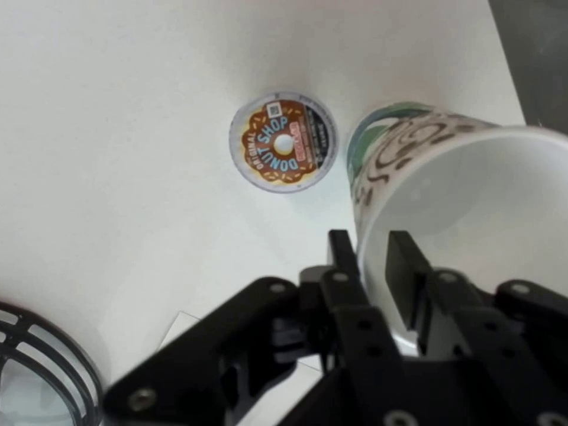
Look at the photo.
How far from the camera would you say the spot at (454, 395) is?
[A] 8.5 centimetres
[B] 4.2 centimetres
[A] 8.5 centimetres
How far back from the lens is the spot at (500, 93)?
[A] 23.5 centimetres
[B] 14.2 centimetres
[A] 23.5 centimetres
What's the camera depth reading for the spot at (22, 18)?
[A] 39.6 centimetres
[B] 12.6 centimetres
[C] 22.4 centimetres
[C] 22.4 centimetres
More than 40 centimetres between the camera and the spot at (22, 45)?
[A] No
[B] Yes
[A] No
